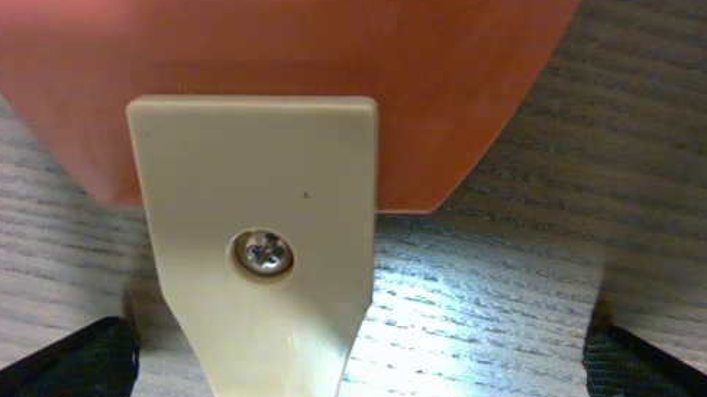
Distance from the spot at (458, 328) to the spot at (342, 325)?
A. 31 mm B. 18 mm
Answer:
A.
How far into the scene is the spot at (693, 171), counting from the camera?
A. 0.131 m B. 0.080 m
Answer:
B.
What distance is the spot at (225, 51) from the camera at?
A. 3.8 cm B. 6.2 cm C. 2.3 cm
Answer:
B.
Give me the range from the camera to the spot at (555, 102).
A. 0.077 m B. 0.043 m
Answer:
A.
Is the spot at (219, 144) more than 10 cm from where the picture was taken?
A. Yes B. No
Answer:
B.
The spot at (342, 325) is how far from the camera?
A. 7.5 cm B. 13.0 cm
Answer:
A.
